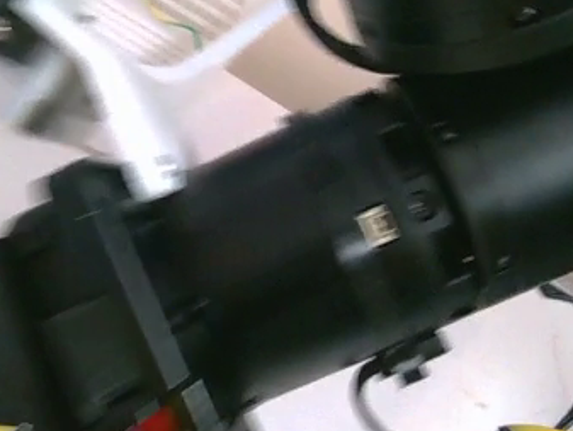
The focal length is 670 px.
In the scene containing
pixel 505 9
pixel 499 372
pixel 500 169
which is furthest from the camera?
pixel 499 372

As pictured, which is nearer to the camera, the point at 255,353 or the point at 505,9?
the point at 505,9

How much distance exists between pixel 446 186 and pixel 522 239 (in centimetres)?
1.8

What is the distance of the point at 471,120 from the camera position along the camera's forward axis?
129 millimetres

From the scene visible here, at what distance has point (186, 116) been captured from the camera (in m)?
0.546

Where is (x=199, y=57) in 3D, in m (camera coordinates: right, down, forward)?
(-0.055, -0.100, 0.422)

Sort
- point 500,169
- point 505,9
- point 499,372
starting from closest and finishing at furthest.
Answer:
point 505,9, point 500,169, point 499,372

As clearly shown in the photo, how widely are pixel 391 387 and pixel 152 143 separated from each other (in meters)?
0.332

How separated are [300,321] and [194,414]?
29mm

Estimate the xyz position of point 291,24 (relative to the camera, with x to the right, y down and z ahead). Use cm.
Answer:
(0.4, -17.7, 62.0)

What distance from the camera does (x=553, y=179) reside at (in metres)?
0.127

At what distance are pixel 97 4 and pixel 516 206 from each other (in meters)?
0.553

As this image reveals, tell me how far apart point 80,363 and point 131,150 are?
1.75 inches

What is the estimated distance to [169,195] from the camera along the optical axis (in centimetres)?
13.9

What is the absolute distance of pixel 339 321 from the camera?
133mm

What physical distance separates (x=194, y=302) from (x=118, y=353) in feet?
0.072

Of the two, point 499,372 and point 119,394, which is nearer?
point 119,394

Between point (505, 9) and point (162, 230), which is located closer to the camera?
point (505, 9)

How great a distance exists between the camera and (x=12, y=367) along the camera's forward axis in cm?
13.3

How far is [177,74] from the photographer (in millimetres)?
401

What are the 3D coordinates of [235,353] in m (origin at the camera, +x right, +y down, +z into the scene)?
(-0.010, 0.028, 0.136)

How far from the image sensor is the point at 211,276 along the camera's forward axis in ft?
0.439

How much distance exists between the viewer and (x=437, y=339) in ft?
0.469
